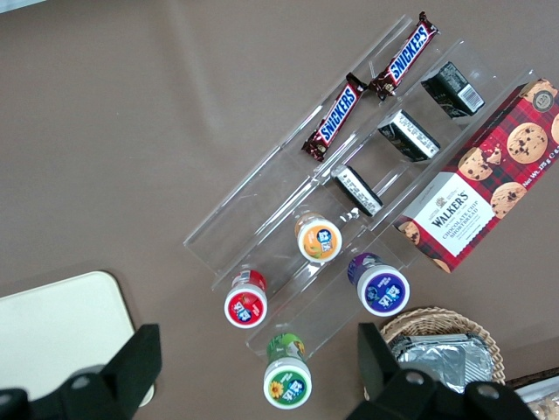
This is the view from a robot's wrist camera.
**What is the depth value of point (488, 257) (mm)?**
605 mm, roughly.

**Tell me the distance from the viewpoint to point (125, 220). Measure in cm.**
The depth is 57.2 cm.

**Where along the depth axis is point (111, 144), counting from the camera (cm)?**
It's roughly 55.8 cm from the lens.

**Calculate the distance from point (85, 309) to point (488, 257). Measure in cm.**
About 69.2 cm, straight-line.

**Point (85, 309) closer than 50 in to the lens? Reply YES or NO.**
YES.

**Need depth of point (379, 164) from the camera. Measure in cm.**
Somewhere near 58.5 cm.

